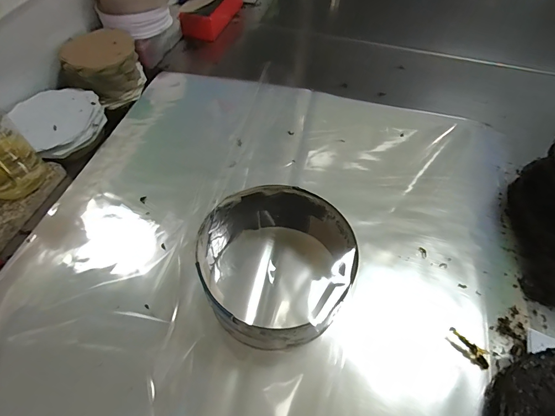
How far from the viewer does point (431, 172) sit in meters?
0.632

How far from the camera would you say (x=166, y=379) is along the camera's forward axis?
423mm

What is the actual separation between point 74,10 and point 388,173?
0.700 metres

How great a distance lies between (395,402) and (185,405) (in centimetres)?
24.8

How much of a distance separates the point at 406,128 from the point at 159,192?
0.465 metres

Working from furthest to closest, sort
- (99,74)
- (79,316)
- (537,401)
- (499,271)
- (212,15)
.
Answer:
(212,15), (99,74), (499,271), (79,316), (537,401)

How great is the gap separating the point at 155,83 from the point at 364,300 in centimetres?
61.1

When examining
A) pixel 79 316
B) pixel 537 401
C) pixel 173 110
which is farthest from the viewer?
pixel 173 110

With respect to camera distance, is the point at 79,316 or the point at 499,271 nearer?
the point at 79,316

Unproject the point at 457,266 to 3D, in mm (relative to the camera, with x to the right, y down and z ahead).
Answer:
(264, 86, 508)

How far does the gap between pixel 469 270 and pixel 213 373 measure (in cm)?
38.3

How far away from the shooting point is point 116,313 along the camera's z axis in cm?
45.7

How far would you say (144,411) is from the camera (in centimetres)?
40.6

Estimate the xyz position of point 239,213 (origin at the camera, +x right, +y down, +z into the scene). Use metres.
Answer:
(-0.053, 0.008, 0.483)

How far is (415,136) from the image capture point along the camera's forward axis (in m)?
0.653

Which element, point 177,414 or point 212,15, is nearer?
point 177,414

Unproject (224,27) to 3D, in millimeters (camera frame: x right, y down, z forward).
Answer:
(-143, -489, 939)

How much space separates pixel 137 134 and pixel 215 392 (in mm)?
520

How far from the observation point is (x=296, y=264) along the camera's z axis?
1.646 feet

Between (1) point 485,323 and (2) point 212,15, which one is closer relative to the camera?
(1) point 485,323

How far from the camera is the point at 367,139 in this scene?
2.136ft

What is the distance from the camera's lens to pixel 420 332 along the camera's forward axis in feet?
1.487

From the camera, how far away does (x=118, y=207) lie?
0.536 m
